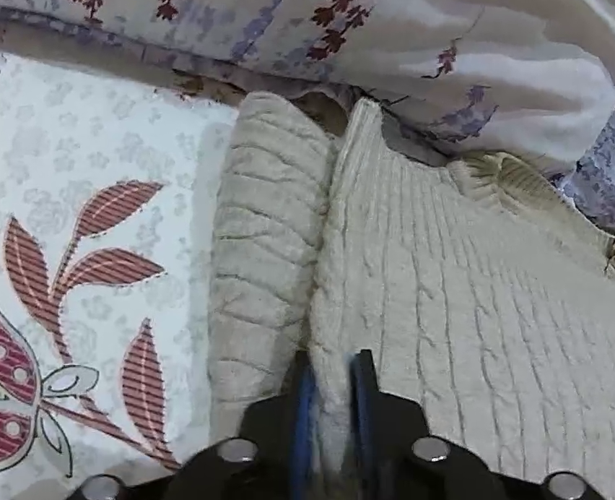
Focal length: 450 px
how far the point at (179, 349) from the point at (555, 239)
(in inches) 10.2
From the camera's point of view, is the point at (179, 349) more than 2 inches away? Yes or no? yes
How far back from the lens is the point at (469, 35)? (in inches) 6.8
